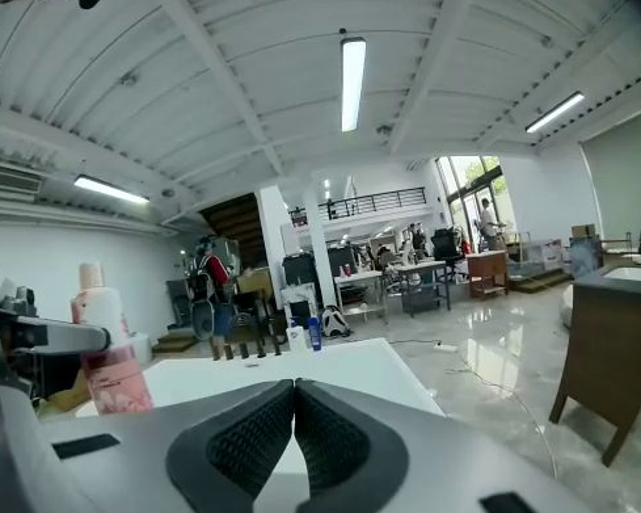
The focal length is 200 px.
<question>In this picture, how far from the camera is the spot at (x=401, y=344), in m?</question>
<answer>2.062 meters</answer>
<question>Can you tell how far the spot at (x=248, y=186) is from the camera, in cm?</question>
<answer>317.6 centimeters</answer>
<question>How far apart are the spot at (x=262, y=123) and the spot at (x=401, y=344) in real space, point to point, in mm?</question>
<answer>3086 millimeters</answer>
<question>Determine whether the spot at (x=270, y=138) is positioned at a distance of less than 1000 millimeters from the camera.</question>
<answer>no</answer>
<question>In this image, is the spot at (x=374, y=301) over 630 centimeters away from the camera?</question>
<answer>no</answer>
